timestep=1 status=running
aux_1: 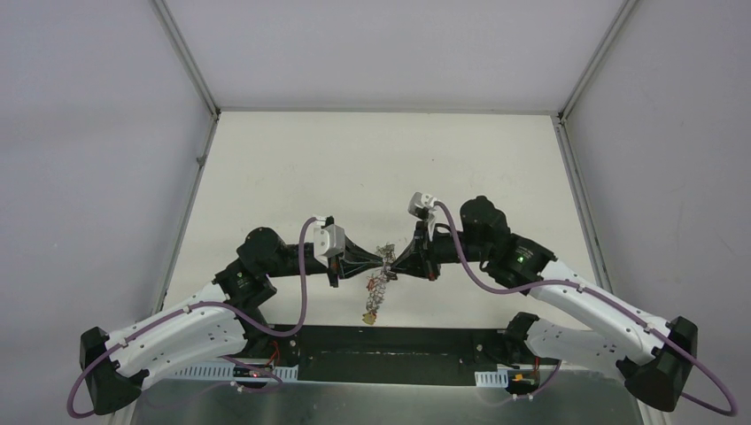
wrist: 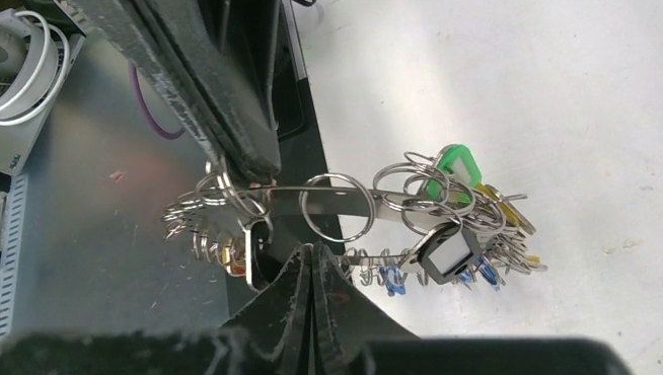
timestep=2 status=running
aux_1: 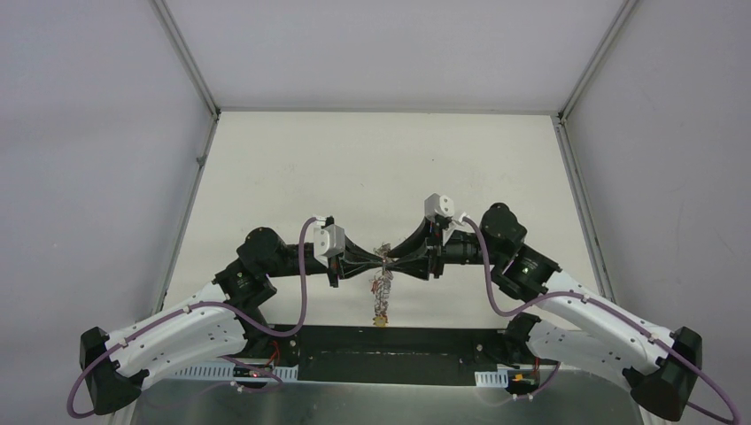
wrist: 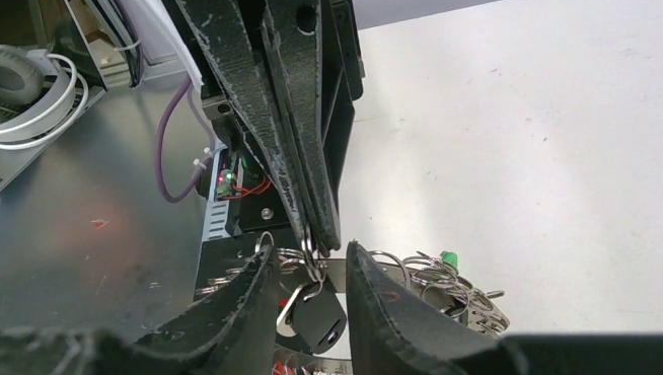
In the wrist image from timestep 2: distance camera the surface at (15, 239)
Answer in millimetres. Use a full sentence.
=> The surface at (15, 239) sits 558 millimeters from the camera.
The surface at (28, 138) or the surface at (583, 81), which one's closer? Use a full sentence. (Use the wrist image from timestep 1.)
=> Between the surface at (28, 138) and the surface at (583, 81), the nearer to the camera turns out to be the surface at (583, 81).
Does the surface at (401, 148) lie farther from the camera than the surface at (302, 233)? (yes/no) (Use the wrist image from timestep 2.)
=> Yes.
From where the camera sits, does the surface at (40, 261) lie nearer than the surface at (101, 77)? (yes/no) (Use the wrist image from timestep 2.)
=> Yes.
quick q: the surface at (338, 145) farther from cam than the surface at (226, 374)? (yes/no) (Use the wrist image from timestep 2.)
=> Yes.
